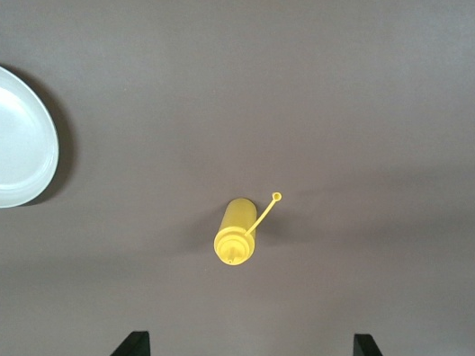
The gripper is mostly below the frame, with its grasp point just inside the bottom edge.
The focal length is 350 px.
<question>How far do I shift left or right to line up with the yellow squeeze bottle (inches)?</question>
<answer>left 1.4</answer>
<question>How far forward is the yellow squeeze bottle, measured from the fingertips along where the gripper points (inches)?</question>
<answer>9.1</answer>
